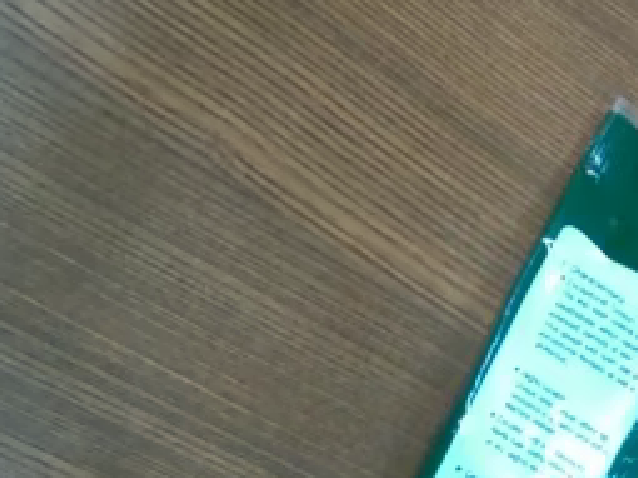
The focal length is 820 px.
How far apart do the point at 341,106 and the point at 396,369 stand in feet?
0.26

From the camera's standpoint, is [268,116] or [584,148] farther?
[584,148]

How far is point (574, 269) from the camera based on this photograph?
25.0cm

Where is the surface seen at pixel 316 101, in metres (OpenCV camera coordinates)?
(-0.001, -0.040, 0.237)

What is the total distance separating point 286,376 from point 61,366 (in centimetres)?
6.3

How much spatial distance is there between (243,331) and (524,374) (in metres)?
0.08

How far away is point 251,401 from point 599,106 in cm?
14.2

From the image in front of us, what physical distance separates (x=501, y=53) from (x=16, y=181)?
0.15 metres

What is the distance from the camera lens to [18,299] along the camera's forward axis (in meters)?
0.22

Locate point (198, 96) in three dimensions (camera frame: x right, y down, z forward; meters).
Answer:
(-0.034, -0.040, 0.229)

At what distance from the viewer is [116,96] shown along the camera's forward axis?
223 millimetres

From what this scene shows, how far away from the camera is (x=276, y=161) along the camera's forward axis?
23.4 centimetres

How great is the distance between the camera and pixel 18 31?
0.22 m

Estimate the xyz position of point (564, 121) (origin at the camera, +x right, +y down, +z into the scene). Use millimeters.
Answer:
(76, -36, 257)

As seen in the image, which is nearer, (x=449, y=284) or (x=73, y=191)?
(x=73, y=191)

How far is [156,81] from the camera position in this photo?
226 mm

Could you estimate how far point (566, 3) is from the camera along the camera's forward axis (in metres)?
0.26

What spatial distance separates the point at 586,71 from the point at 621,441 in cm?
11.5

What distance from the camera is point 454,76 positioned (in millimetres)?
248

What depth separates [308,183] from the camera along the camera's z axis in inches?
9.30

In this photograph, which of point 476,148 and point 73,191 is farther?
point 476,148
